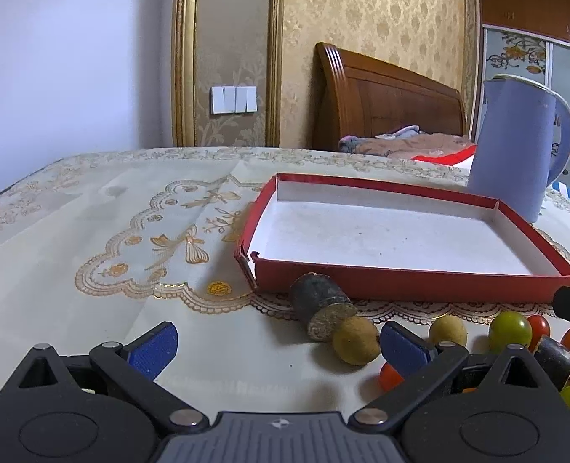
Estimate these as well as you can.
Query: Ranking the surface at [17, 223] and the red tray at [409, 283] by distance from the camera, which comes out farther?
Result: the surface at [17, 223]
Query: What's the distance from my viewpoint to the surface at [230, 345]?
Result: 18.3 centimetres
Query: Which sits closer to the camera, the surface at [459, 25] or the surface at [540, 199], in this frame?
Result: the surface at [540, 199]
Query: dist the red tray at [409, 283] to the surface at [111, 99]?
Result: 93.5 centimetres
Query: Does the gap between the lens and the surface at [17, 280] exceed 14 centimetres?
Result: yes
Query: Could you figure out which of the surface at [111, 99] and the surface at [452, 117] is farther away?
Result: the surface at [452, 117]
